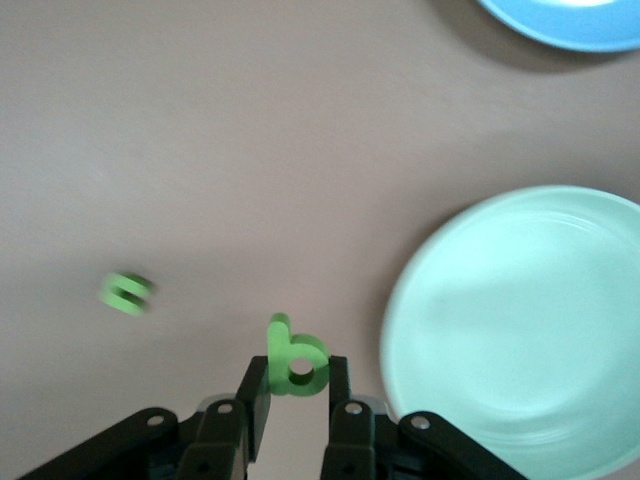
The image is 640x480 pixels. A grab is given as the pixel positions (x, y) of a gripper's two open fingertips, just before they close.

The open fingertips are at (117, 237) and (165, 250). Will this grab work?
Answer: No

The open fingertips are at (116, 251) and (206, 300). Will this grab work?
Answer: No

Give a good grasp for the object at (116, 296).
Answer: [[102, 283], [159, 301]]

